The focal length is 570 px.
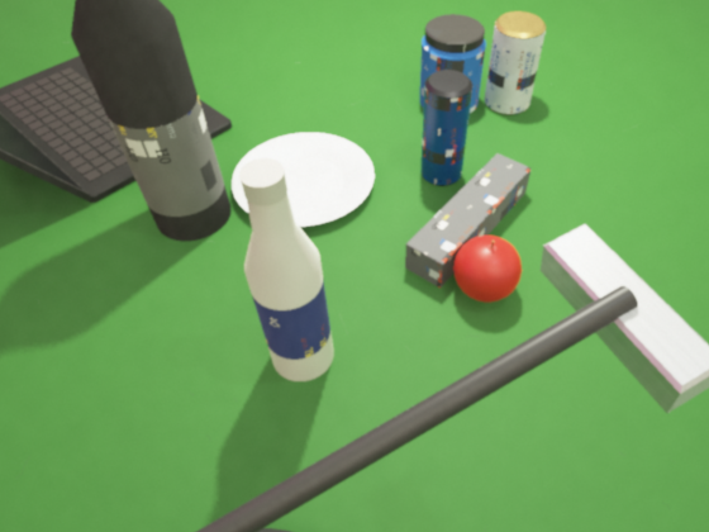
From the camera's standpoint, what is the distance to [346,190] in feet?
2.31

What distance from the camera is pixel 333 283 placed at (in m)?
0.62

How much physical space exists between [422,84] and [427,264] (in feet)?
1.05

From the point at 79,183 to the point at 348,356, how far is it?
419mm

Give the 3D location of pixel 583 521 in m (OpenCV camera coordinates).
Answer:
(0.185, 0.206, 0.445)

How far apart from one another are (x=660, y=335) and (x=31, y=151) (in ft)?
2.38

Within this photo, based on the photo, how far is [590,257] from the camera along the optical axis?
26.0 cm

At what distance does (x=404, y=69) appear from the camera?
89.2 cm

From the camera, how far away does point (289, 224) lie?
41.4 cm

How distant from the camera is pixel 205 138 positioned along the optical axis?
606 millimetres

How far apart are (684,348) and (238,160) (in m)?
0.63

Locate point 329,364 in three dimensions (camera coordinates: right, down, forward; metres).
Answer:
(-0.023, 0.095, 0.551)

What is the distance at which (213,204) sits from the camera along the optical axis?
2.139 ft

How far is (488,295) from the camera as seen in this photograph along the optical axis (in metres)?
0.56

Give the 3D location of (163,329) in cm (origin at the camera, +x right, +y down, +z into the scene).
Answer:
(-19.2, 6.5, 59.1)

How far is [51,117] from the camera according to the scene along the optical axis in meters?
0.82
